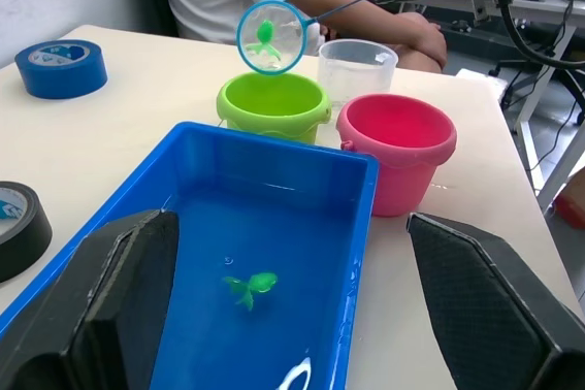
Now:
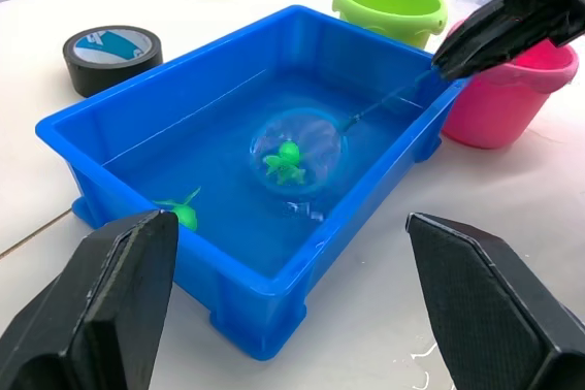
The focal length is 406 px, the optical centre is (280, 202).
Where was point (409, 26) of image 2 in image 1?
[301, 123]
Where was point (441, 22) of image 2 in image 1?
[327, 110]
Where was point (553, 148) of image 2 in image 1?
[450, 196]
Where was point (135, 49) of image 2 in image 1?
[4, 204]
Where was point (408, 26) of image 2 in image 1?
[300, 123]
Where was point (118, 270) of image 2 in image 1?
on the gripper
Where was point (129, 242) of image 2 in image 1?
on the gripper
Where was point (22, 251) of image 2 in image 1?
out of view
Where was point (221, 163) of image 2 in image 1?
hidden
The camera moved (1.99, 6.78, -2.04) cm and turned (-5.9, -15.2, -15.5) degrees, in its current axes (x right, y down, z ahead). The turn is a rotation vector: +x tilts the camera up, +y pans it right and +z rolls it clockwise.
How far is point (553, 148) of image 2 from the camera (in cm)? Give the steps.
Match in image 1: (450, 196)
Lens distortion: too large to triangulate
Depth by eye ≈ 37.5 cm
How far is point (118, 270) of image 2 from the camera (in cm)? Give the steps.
Match in image 1: it moves with the camera, so can't triangulate
Depth by eye ≈ 6.4 cm
